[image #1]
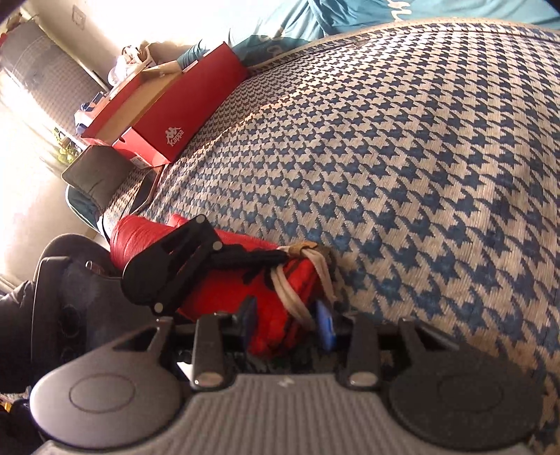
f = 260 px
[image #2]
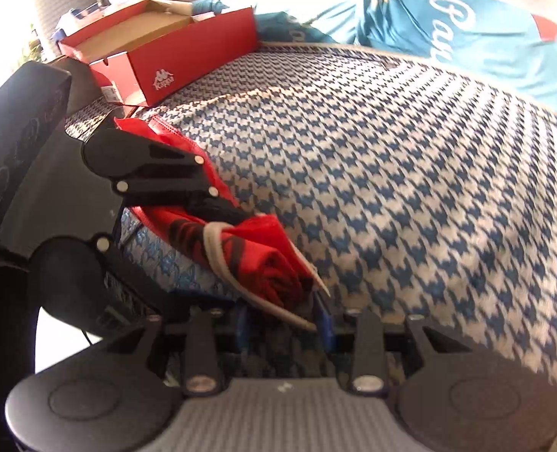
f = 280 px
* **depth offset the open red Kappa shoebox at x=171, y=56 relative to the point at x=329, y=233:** 0.247 m
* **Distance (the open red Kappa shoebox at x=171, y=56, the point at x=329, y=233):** 0.496 m
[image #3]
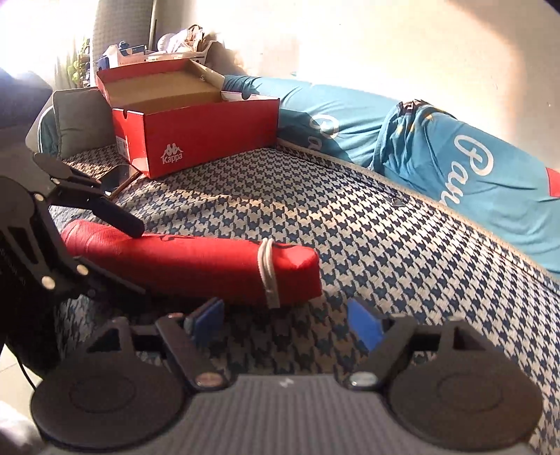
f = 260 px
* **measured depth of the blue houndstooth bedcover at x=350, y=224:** 0.324 m
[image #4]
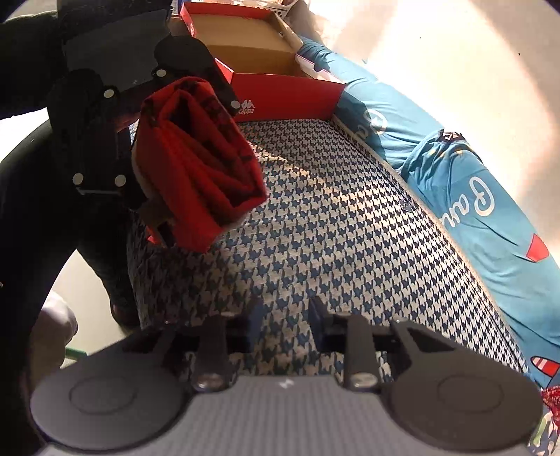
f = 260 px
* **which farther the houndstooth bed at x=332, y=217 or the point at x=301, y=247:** The houndstooth bed at x=332, y=217
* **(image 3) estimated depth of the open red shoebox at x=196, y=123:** 0.411 m
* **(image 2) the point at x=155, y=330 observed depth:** 0.085 m
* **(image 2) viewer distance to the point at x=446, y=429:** 0.037 m
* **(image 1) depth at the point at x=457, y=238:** 0.161 m
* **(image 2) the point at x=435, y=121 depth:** 0.295 m
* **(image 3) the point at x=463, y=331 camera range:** 0.071 m
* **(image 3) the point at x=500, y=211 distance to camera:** 0.291 m
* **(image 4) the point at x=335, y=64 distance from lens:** 0.677 m
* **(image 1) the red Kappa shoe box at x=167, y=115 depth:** 0.516 m
